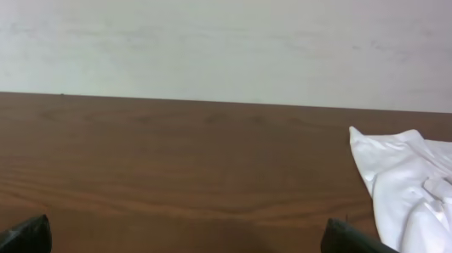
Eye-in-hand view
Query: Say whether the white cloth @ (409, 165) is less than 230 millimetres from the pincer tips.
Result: No
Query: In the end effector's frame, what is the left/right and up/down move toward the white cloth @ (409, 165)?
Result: 317 millimetres to the right, 128 millimetres down
